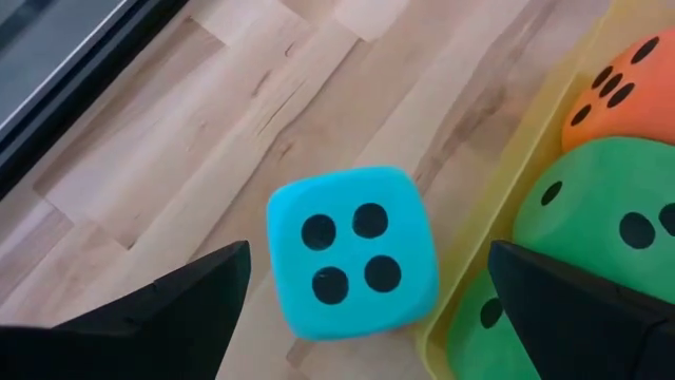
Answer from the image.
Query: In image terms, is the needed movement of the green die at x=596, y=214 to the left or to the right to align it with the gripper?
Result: left
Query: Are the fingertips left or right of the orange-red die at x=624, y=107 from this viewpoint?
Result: left
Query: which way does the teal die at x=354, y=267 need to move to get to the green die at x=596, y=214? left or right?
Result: right
